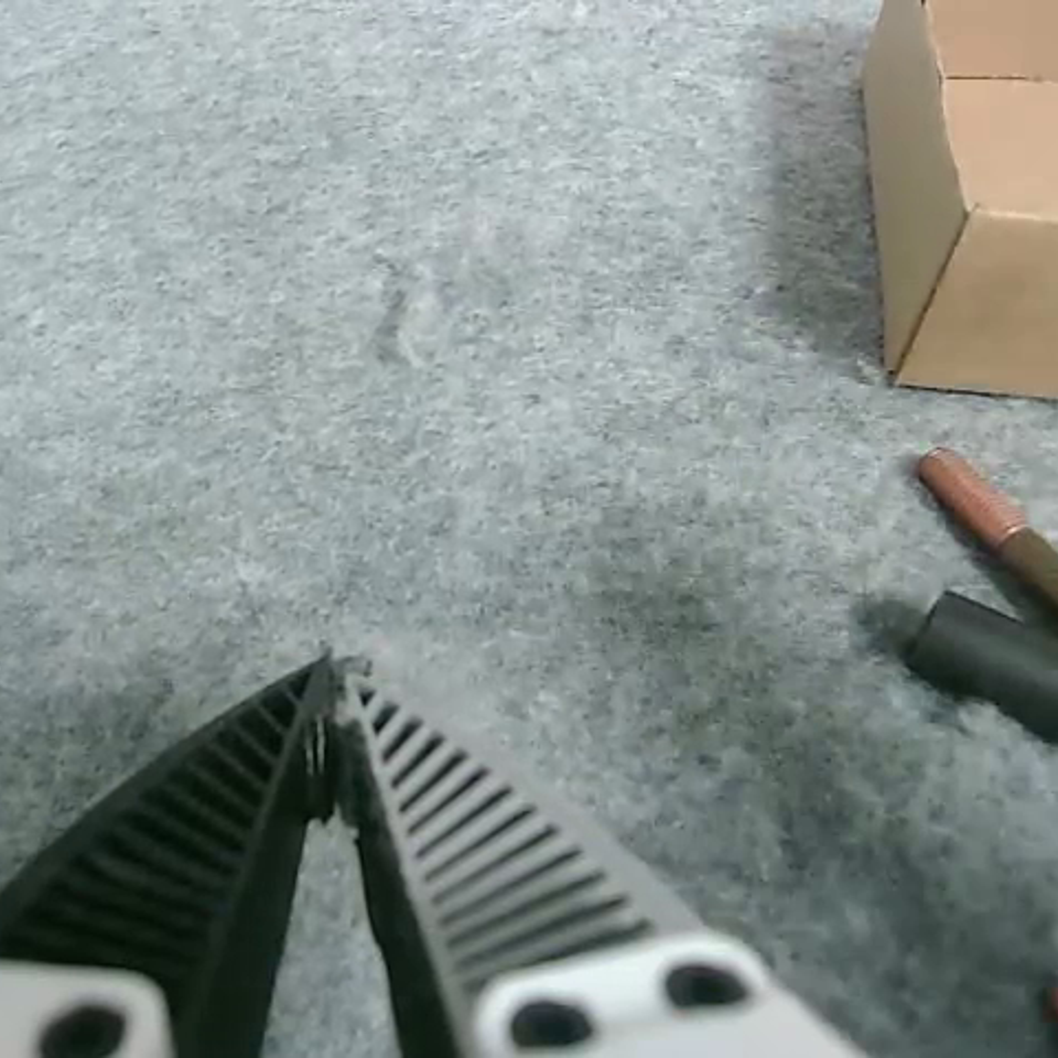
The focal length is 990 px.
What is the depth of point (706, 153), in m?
0.32
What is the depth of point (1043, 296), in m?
0.22
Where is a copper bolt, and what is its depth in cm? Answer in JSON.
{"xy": [946, 472], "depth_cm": 22.7}
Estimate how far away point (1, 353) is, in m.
0.30
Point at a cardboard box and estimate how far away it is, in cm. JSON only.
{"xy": [979, 87], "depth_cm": 32.2}
